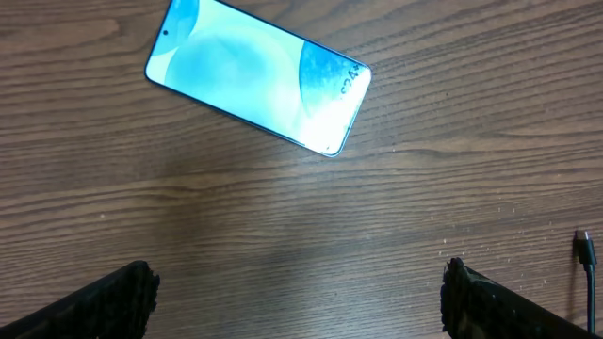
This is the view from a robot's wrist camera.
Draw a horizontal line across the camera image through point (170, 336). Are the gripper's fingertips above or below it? above
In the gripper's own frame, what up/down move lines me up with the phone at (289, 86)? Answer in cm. up 2.8
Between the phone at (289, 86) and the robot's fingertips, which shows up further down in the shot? the robot's fingertips
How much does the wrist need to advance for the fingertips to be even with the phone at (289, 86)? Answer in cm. 16.2
